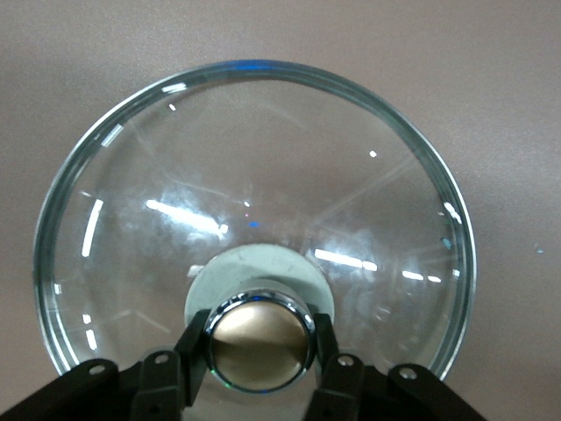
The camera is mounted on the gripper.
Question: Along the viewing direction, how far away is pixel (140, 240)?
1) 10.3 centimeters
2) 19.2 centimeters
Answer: 2

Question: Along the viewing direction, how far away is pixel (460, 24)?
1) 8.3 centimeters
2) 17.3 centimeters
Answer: 2

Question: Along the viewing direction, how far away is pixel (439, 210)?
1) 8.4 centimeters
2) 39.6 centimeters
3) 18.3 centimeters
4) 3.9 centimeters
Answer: 3

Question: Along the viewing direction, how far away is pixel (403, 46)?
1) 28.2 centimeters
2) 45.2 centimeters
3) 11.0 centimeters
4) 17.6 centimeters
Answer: 4

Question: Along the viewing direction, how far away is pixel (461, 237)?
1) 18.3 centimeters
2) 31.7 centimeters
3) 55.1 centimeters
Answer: 1

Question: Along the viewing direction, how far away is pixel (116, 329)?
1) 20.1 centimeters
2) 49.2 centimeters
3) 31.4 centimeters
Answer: 1

